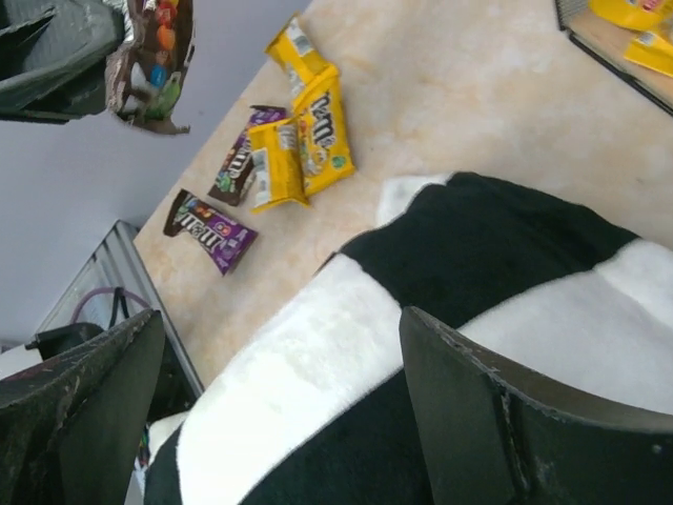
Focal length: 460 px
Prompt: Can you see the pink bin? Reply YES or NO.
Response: NO.

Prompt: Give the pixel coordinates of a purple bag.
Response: (x=209, y=226)

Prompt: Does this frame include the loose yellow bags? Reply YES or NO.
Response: YES.

